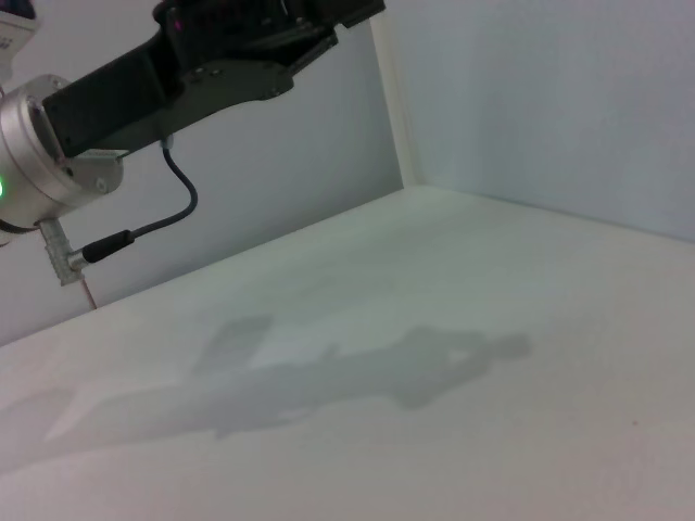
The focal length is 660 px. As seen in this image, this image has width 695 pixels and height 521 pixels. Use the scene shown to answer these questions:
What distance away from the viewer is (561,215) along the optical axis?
1.922ft

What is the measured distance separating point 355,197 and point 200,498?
0.456 m

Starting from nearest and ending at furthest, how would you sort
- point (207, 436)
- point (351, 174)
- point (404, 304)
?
1. point (207, 436)
2. point (404, 304)
3. point (351, 174)

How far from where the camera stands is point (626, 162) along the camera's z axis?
1.650 feet

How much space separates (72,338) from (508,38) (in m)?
0.459

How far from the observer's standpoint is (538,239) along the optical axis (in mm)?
557

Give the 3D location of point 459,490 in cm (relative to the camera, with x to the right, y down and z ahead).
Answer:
(4.9, 10.6, 30.8)

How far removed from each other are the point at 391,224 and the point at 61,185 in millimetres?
457

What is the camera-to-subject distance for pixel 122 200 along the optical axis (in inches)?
24.66

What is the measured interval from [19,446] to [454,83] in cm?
47.6

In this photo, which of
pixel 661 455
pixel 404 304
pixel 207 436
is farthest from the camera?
pixel 404 304

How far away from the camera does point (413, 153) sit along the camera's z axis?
74.9cm

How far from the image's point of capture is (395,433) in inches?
14.05

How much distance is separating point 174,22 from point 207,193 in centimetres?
47.8

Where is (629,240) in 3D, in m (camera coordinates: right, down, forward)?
(0.211, -0.017, 0.509)

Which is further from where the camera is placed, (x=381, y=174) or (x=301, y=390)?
(x=381, y=174)

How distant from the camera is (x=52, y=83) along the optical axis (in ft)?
0.809

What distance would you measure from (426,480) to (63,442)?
25.3 cm

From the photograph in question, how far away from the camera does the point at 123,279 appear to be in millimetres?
647

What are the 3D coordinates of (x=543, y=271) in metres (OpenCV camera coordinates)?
(0.142, 0.007, 0.496)

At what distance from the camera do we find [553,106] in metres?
0.541

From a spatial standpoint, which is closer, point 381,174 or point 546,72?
point 546,72

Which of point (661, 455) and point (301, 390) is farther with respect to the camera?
point (301, 390)
